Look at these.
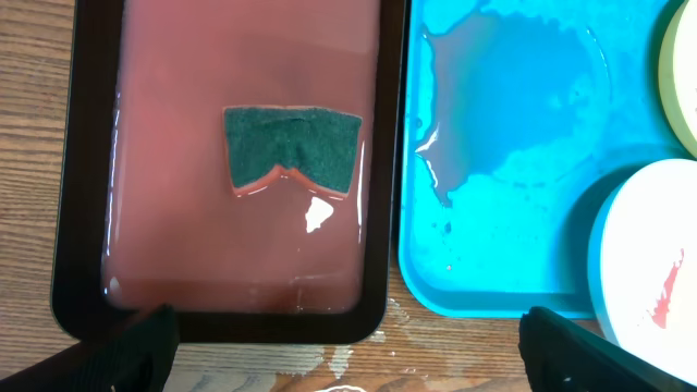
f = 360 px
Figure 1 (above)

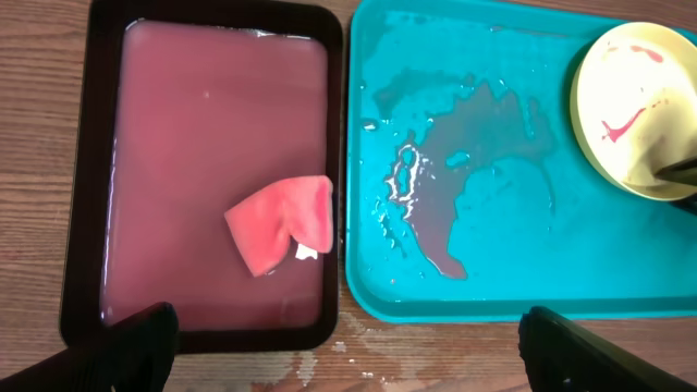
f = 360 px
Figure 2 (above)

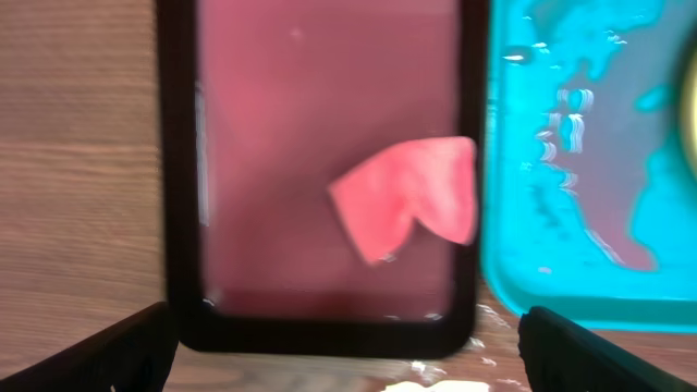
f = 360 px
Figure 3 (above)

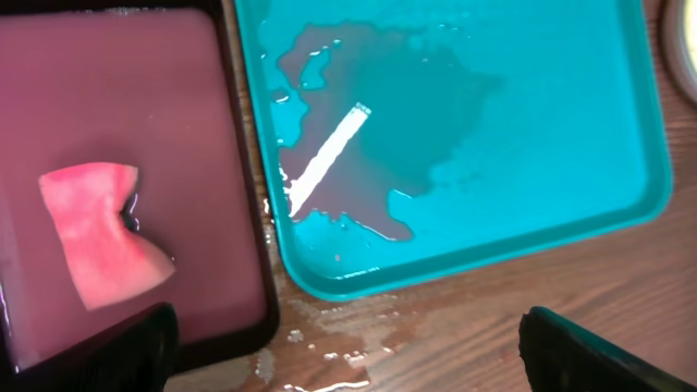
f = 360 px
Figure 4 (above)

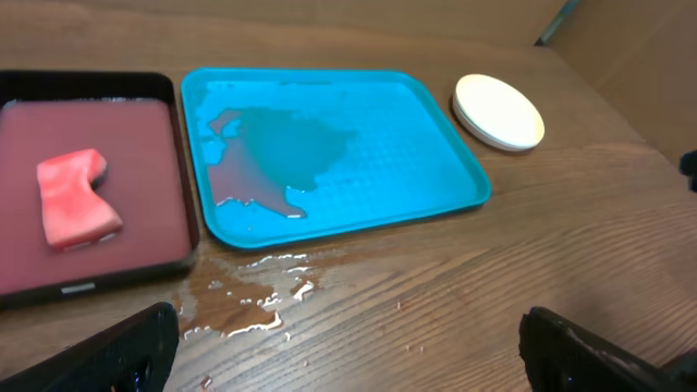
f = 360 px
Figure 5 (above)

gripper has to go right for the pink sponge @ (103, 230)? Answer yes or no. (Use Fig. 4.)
no

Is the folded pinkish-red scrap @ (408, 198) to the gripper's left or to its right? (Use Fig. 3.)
right

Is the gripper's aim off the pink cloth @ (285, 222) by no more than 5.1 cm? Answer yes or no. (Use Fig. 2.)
no

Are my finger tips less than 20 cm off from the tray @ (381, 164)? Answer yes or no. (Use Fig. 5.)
no

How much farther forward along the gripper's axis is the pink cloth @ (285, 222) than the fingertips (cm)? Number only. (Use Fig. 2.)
16.0

